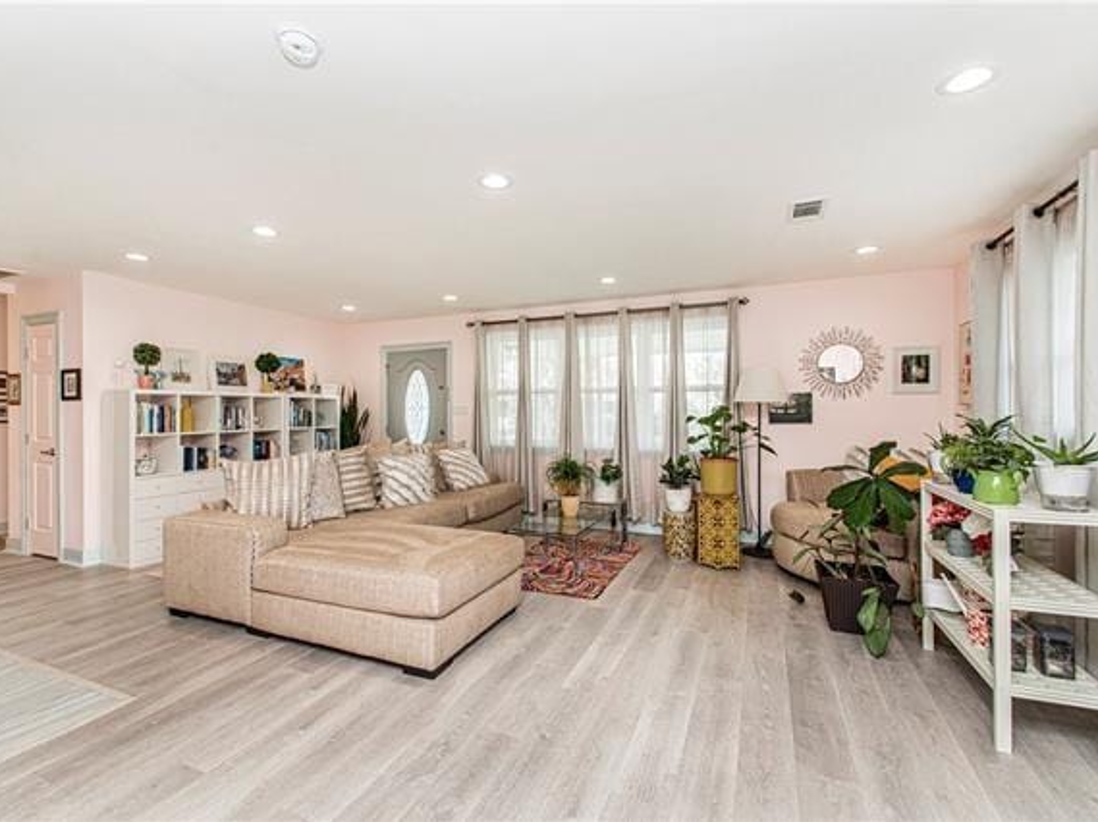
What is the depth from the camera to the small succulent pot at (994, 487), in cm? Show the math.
Edge pixels: (972, 487), (1022, 487)
True size across the line of sight ≈ 19.2 cm
Size in the image = 1022 − 972 = 50 px
Focal length ≈ 500 px
Distance = focal length × true size / size in the image = 500 × 19.2 / 50 = 192.0 cm
